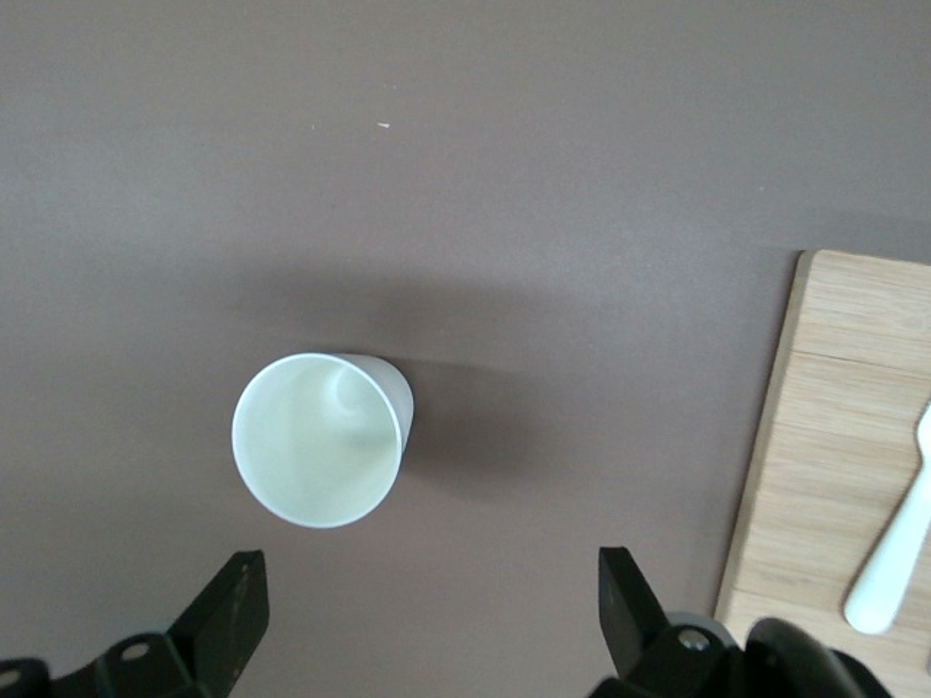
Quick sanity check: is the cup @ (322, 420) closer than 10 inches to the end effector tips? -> yes
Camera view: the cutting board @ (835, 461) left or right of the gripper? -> right
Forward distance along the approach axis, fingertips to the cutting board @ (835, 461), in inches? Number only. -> 4.5
